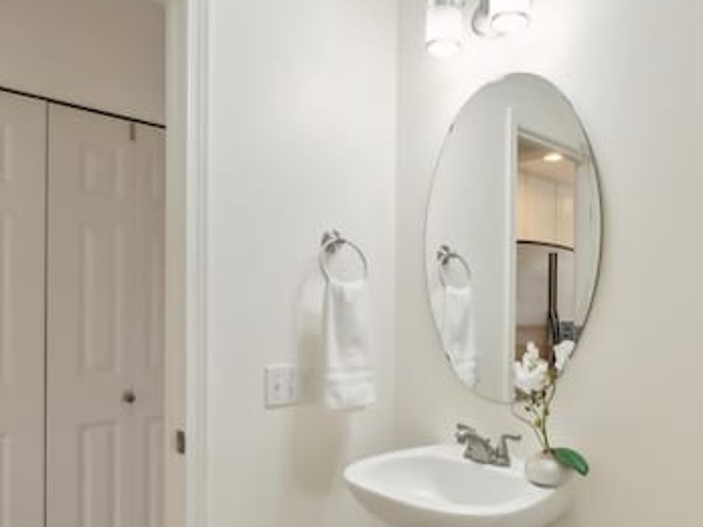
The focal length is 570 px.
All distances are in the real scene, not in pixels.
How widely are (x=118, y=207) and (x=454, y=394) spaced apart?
5.38 feet

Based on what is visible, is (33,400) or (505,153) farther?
(33,400)

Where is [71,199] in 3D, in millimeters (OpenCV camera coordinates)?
(-1059, -233, 2462)

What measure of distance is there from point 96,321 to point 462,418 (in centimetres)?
159

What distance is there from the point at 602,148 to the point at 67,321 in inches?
82.0

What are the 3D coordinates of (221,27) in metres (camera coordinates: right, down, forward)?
(-0.32, -0.62, 1.65)

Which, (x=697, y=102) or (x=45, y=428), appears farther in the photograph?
(x=45, y=428)

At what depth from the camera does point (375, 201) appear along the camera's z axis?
1.94 meters

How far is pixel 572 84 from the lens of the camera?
145cm

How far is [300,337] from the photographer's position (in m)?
1.74

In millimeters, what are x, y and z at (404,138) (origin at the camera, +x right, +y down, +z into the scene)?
(196, -419, 1977)

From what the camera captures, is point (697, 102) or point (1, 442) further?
point (1, 442)

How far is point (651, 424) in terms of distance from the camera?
1.21 meters

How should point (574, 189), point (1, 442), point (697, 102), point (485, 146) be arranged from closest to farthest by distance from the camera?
point (697, 102)
point (574, 189)
point (485, 146)
point (1, 442)

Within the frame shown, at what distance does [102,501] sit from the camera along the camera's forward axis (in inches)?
96.3

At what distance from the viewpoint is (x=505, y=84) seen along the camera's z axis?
1.63 meters

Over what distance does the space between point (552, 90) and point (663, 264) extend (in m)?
0.57

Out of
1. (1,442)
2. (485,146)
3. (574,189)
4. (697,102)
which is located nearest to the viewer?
(697,102)

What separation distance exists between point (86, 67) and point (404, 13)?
132 cm

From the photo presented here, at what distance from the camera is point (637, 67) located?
1.31 metres

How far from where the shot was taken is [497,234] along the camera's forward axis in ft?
5.37

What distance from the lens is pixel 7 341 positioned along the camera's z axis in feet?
7.54

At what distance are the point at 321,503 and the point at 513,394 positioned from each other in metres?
0.70
